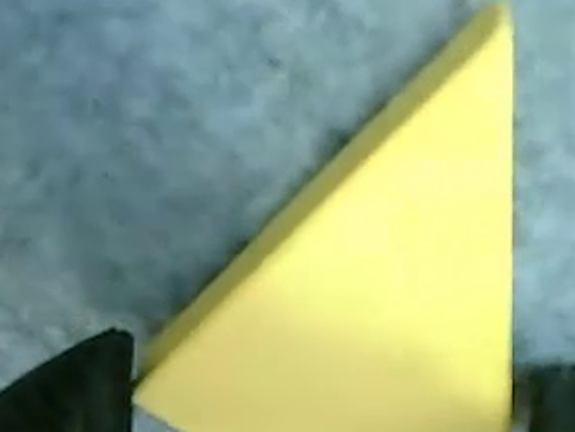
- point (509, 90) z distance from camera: 9.3 cm
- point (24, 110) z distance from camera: 10.8 cm
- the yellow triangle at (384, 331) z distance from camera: 10.8 cm
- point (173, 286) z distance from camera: 12.0 cm
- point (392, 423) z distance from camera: 11.6 cm
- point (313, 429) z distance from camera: 11.7 cm
